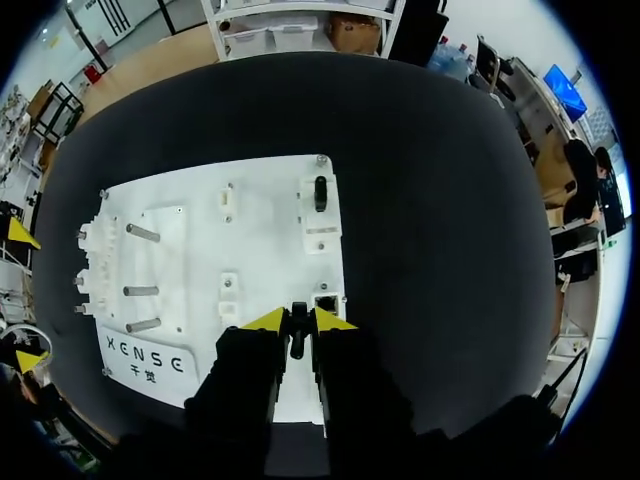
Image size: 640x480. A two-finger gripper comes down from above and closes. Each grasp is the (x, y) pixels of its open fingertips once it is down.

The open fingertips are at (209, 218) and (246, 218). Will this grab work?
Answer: No

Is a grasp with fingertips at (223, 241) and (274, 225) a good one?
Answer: No

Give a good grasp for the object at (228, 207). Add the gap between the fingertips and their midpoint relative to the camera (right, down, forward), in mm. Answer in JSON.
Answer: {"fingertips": [[211, 203], [247, 203]], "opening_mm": 35, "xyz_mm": [-69, -27, 177]}

